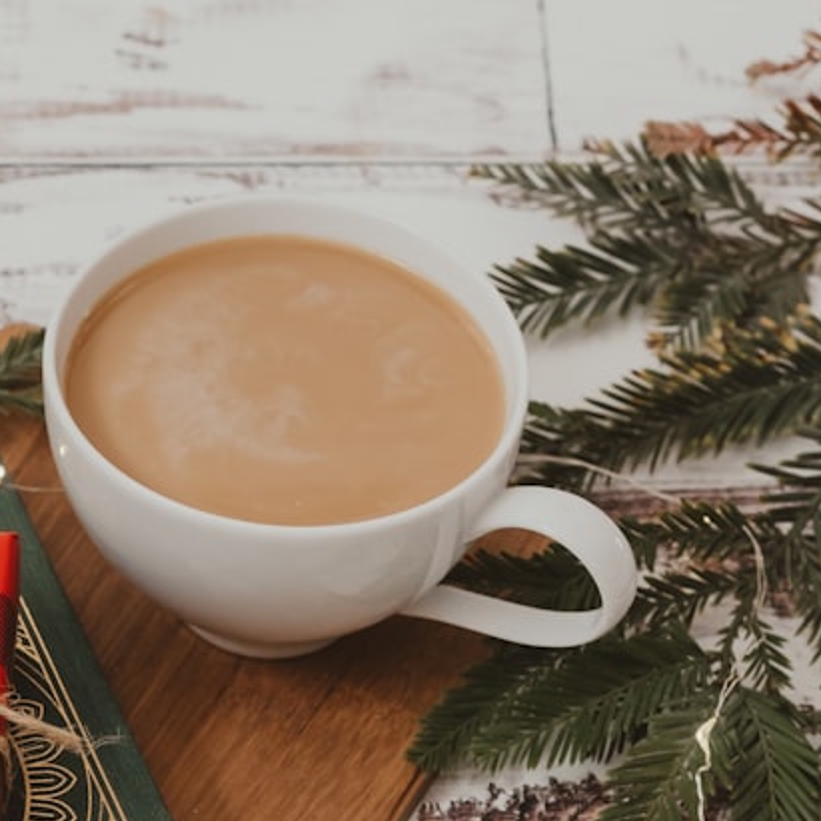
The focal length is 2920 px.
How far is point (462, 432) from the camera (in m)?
0.686
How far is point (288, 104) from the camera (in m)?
0.844
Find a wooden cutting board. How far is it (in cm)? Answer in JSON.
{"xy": [252, 736], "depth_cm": 71.3}
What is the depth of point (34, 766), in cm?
68.2
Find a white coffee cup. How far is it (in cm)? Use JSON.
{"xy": [348, 556], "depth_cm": 65.5}
